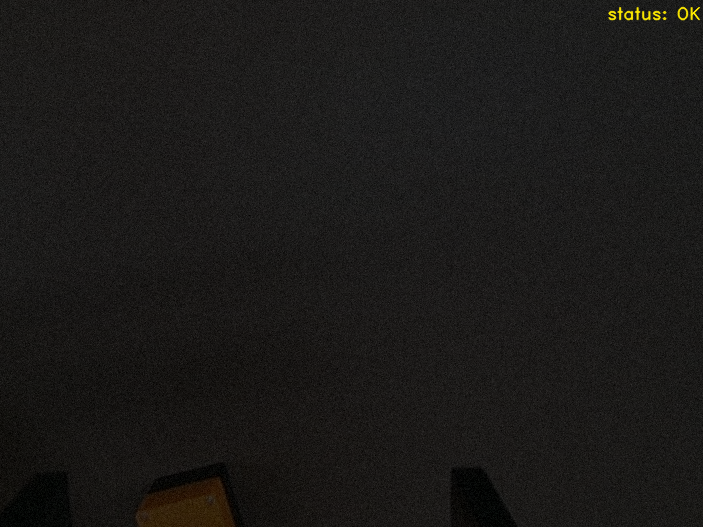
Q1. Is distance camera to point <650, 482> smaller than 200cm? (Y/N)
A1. Y

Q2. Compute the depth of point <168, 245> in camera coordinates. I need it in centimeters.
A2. I'd say 58.0cm.

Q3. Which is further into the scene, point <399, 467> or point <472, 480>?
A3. I'd go with point <399, 467>.

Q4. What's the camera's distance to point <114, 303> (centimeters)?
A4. Estimated at 58.6cm.

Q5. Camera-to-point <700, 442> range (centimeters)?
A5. The depth is 62.7cm.

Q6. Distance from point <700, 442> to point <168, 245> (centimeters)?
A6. Best guess: 52.5cm.

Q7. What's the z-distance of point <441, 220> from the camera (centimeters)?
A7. Maybe 58.6cm.

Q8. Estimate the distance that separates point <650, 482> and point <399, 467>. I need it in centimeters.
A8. 23.5cm or so.

